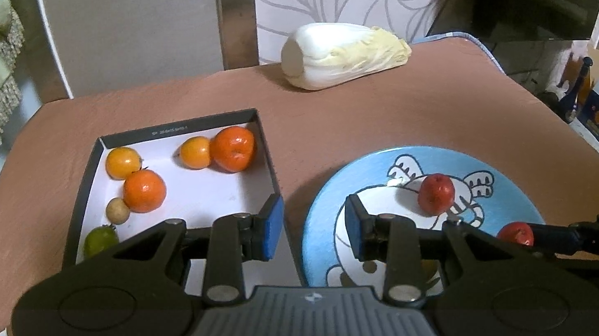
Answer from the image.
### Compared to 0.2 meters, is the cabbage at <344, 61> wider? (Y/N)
N

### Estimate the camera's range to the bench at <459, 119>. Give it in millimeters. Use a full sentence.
The distance between the lens and the bench at <459, 119> is 364 millimeters.

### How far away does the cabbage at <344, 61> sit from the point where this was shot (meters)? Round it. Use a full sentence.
The cabbage at <344, 61> lies at roughly 0.37 meters from the camera.

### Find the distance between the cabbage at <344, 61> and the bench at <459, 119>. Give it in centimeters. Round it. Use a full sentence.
In the real scene, the cabbage at <344, 61> and the bench at <459, 119> are separated by 16 centimeters, point to point.

